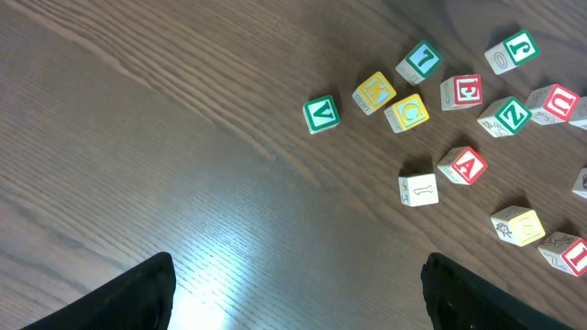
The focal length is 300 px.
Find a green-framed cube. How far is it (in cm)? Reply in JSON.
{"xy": [321, 114], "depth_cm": 30.2}
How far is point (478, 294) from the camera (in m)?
0.068
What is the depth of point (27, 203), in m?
0.330
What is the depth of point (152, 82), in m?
0.331
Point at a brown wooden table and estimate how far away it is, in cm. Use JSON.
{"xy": [138, 137], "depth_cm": 33.1}
